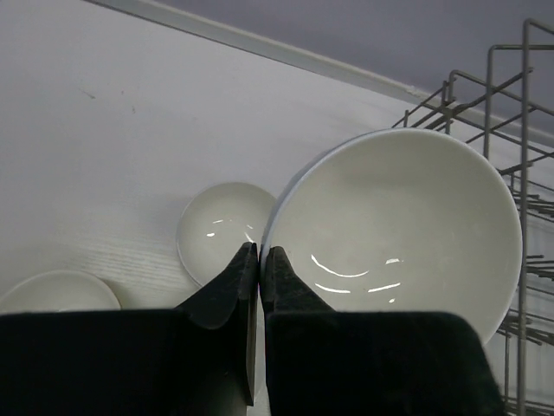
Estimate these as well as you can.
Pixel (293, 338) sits 3.3cm from the camera.
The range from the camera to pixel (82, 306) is 33.8cm.
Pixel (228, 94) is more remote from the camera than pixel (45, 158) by 8.1cm.
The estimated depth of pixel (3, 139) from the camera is 37.6cm.
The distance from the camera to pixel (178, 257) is 39.9cm.
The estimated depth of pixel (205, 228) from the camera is 34.9cm.
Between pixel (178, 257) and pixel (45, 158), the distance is 18.9cm.
